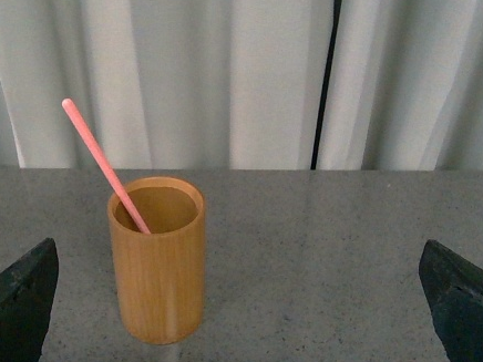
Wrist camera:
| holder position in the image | (x=158, y=269) |
